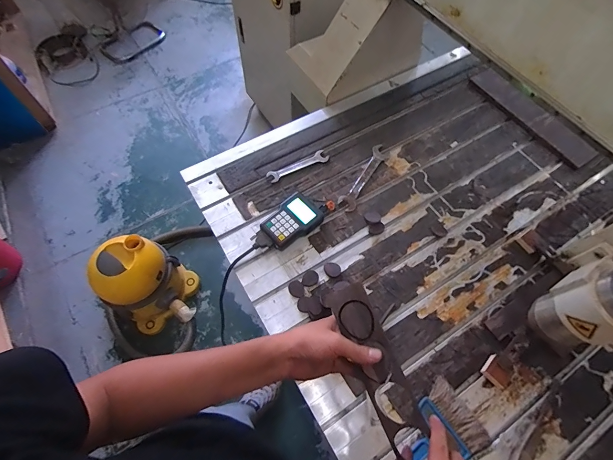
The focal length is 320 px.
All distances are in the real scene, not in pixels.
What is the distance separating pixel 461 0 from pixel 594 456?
38.74 inches

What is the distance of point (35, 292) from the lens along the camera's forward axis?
4.959 feet

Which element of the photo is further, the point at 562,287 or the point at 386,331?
the point at 386,331

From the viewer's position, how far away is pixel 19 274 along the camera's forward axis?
59.94 inches

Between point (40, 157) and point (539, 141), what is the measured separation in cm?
243.0

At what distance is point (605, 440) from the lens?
26.05 inches

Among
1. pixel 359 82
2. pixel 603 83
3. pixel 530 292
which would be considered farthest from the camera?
pixel 359 82

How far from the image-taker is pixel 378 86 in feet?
3.641

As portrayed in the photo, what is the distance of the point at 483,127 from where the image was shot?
1.046m

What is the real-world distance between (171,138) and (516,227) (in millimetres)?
1865

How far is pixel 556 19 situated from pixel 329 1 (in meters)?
0.806

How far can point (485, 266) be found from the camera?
0.830 m

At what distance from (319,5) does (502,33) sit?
720 millimetres

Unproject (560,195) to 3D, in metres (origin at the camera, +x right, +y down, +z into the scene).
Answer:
(0.734, -0.099, 0.938)

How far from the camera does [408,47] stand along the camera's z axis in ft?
3.562

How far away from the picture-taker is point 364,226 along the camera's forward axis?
0.871m

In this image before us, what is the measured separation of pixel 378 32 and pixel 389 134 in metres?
0.291

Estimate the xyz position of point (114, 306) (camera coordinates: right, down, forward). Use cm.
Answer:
(-75.5, 30.2, 127.8)

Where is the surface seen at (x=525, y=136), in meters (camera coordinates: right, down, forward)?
(0.696, -0.298, 1.031)

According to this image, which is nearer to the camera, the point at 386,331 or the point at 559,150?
the point at 386,331

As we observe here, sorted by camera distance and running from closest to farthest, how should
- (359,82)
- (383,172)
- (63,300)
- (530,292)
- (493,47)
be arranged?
1. (493,47)
2. (530,292)
3. (383,172)
4. (359,82)
5. (63,300)

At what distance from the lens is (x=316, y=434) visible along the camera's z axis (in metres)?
1.299

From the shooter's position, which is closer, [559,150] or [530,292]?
[530,292]
